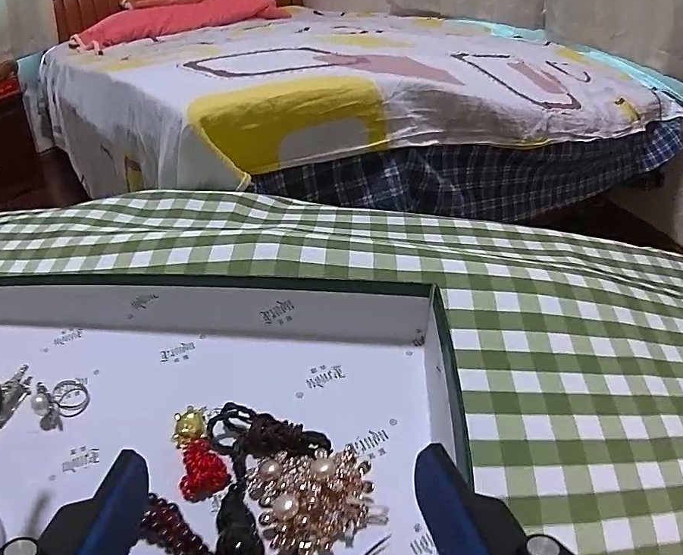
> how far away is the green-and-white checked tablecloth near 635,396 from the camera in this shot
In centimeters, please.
20.6 cm.
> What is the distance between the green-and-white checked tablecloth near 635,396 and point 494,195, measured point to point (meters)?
0.530 m.
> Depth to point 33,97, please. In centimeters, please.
175.3 cm.
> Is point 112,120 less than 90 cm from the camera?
Yes.
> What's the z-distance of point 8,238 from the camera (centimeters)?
32.9 cm.
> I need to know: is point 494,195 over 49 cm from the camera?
Yes.
